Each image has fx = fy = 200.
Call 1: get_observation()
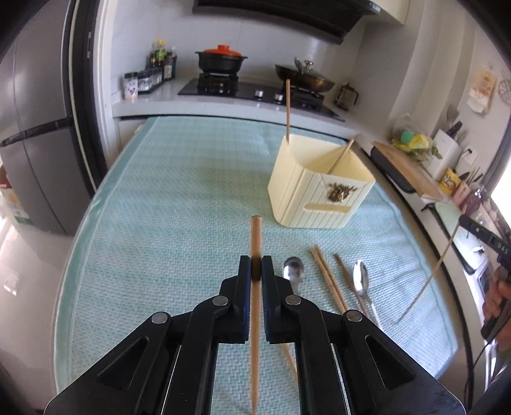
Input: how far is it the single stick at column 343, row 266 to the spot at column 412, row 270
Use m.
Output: Somewhere around 0.22 m.
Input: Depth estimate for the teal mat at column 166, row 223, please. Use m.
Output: Roughly 0.31 m from the viewpoint.
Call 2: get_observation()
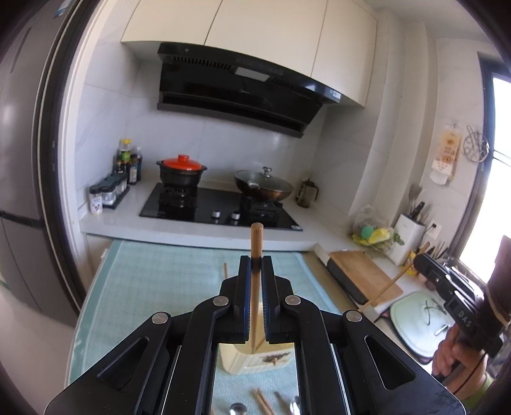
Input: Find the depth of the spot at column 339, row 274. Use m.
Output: About 0.69 m from the camera.
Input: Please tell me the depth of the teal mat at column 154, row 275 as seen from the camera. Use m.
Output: Somewhere near 0.53 m.
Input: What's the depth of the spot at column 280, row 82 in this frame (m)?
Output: I'd estimate 0.80 m.
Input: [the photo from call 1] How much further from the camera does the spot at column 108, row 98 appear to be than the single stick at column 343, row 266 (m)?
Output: The spot at column 108, row 98 sits 0.15 m further back.
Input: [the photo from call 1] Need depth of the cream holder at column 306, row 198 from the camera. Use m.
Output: The camera is 0.30 m from the cream holder at column 306, row 198.
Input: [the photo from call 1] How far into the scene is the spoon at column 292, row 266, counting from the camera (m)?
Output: The camera is 0.27 m from the spoon at column 292, row 266.
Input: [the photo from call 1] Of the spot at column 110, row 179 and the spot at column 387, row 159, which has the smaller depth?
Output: The spot at column 110, row 179 is closer.
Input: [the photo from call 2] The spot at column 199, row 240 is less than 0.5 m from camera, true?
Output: no
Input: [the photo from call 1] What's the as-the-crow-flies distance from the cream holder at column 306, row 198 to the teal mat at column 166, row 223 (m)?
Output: Looks like 0.23 m.
